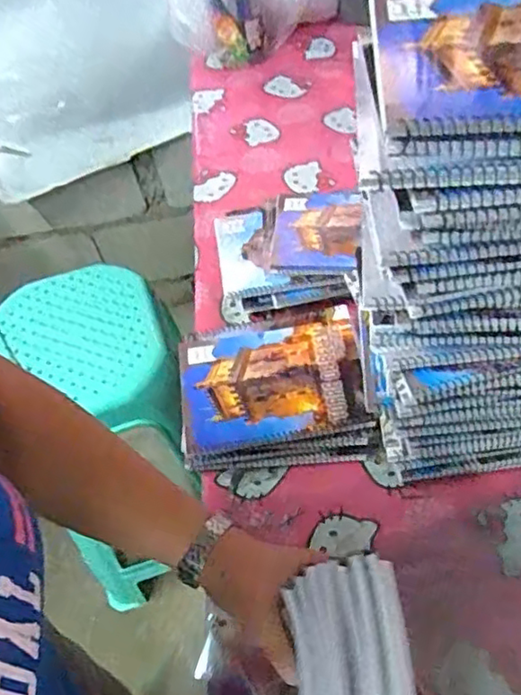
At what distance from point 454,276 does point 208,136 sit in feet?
2.59

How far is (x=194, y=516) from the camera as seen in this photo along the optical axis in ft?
1.46

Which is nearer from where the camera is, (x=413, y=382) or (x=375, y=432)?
(x=413, y=382)

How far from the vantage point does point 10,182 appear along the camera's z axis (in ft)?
4.95

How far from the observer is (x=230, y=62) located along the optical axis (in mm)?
1230

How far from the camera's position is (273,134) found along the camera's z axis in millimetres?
1083

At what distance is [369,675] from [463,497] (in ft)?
1.05

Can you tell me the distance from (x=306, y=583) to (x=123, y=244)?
4.670ft

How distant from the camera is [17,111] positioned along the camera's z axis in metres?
1.47

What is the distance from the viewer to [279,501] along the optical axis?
0.64m

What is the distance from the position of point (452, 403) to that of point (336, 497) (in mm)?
182

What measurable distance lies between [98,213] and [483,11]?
1.36m

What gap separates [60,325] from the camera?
41.78 inches

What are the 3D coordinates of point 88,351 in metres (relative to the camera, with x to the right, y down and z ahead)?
(-0.259, 0.020, 1.011)

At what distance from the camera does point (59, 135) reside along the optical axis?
1495mm

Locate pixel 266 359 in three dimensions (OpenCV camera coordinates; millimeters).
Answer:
(13, 21, 697)

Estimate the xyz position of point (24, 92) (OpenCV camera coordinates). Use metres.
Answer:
(-0.479, -0.517, 1.453)

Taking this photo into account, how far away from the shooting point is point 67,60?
4.716ft

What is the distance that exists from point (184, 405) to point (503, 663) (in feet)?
1.31
